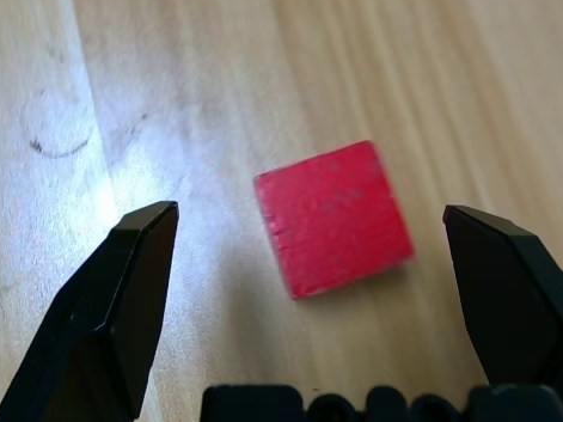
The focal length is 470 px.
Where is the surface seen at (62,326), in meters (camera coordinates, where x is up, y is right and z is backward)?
(-0.019, -0.036, -0.078)

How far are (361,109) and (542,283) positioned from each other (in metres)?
0.114

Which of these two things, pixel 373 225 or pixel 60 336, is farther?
pixel 373 225

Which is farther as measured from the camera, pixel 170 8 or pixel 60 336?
pixel 170 8

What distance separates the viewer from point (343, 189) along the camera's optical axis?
0.492 ft

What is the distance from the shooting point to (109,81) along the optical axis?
0.187 metres

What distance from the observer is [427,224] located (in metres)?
0.180

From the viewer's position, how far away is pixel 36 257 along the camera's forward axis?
0.571 feet

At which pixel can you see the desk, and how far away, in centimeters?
(5, 305), 17.0 centimeters

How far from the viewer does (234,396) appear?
6.3 cm

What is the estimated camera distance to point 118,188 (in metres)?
0.179

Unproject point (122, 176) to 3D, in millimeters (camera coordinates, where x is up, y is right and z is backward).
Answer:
(13, -61, -180)

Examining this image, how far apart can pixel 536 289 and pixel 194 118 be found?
0.136 metres

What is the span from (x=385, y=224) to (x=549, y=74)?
107 mm

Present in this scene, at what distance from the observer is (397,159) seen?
0.603 feet

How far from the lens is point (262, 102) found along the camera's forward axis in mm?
187

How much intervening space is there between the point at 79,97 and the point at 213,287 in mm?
93

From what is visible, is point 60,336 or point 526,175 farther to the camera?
point 526,175
